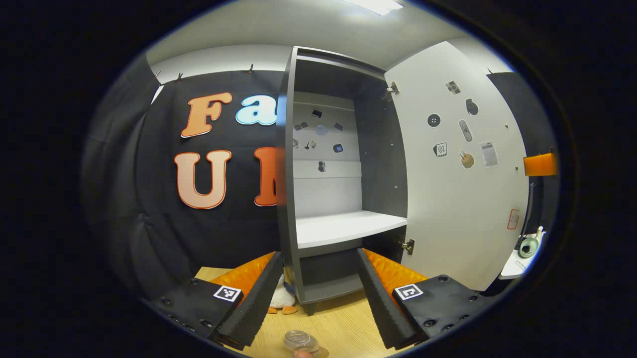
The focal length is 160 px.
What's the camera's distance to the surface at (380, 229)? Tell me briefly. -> From the lens, the surface at (380, 229) is about 376 mm away.
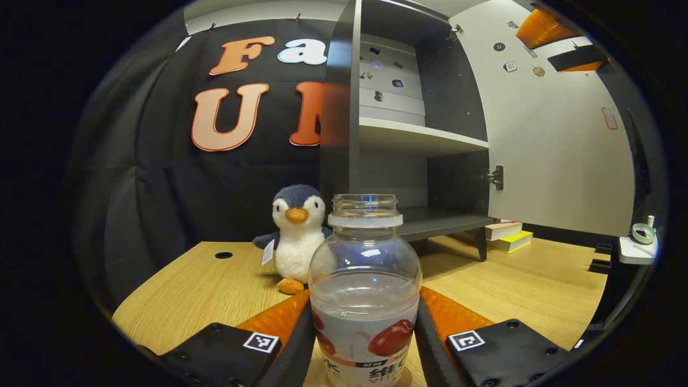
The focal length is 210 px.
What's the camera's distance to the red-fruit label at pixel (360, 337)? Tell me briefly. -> From the lens, the red-fruit label at pixel (360, 337) is about 77 mm away.
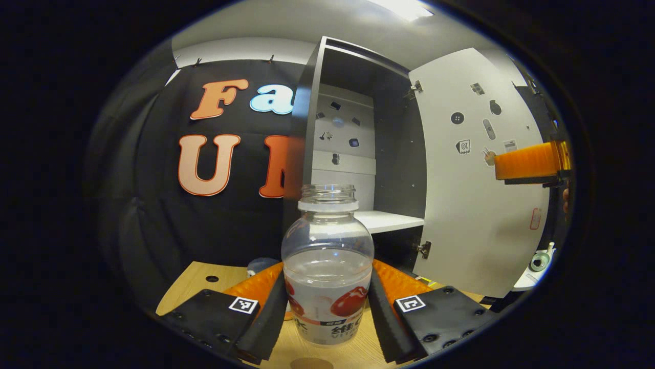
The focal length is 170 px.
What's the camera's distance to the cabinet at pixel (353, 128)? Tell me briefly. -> From the lens, the cabinet at pixel (353, 128) is about 650 mm away.
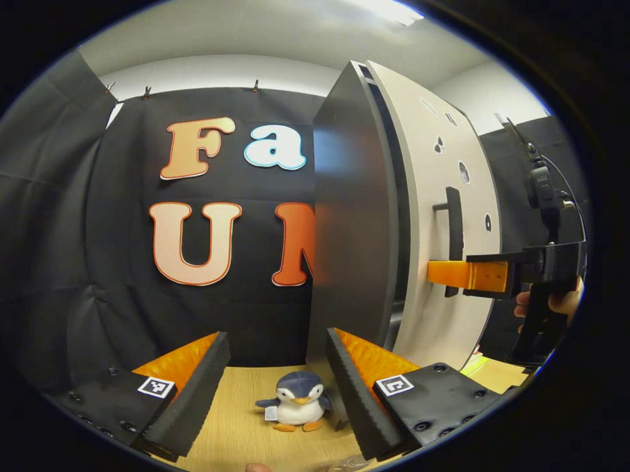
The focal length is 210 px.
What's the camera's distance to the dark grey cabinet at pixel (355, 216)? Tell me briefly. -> From the lens, the dark grey cabinet at pixel (355, 216) is about 373 mm away.
